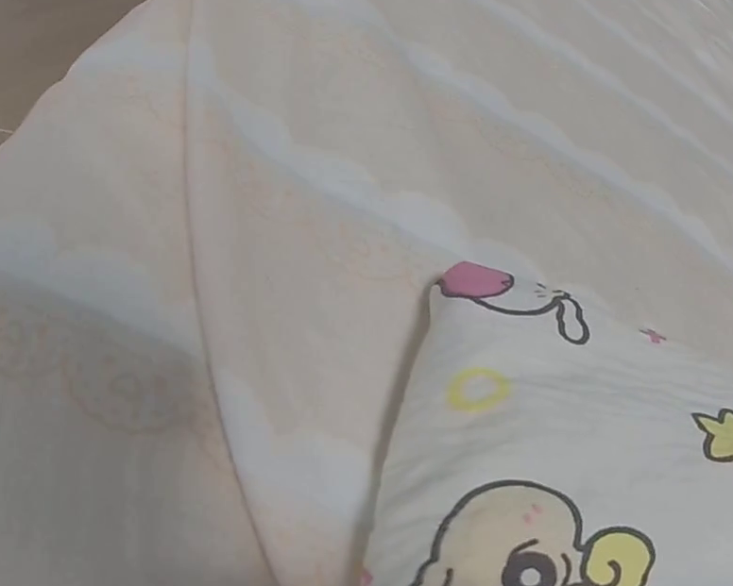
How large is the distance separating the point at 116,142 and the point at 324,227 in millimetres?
62

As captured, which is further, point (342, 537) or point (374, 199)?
point (374, 199)

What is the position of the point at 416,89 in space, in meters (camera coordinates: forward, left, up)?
(0.177, -0.015, 0.074)

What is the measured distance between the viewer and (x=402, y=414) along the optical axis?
0.101m

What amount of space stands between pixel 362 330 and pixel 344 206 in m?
0.040

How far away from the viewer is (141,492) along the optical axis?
90 millimetres

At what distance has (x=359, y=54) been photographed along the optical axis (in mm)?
178

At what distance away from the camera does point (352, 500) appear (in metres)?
0.095

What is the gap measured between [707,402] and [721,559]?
38 mm

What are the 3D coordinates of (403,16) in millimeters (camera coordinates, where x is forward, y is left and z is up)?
(200, -9, 116)

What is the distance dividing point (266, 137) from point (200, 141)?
0.018 m

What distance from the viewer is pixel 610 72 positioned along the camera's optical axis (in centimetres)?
23.8

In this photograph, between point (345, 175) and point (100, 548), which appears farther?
point (345, 175)

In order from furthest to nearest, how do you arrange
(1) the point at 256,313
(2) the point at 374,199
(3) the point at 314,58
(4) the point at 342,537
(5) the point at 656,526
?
(3) the point at 314,58
(2) the point at 374,199
(1) the point at 256,313
(4) the point at 342,537
(5) the point at 656,526

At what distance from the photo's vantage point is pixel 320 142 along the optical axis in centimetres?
15.0

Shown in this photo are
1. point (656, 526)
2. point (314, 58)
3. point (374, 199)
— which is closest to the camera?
point (656, 526)

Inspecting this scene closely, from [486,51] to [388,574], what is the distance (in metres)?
0.207

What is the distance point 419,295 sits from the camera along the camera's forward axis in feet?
0.425

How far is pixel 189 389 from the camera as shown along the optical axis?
0.103 metres

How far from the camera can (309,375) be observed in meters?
0.108

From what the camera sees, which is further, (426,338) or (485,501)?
(426,338)

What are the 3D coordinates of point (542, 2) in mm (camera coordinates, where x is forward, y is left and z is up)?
(253, -87, 169)

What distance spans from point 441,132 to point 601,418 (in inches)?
4.57
